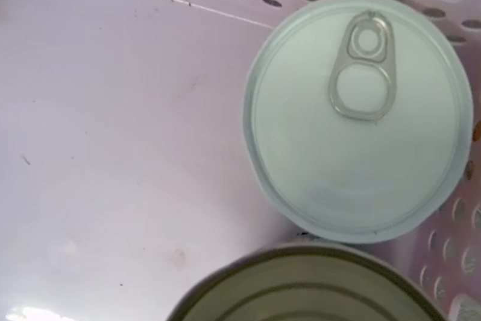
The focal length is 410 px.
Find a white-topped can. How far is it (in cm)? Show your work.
Pixel: (359, 103)
Opposite edges: (243, 118), (472, 118)
Apparent size = 472 - 243 = 229 px
Real size: about 7.3 cm
Depth = focal length * real size / apparent size = 410 * 7.3 / 229 = 13.1 cm
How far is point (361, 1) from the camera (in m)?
0.131
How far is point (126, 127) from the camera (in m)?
0.187
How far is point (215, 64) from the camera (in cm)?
18.8
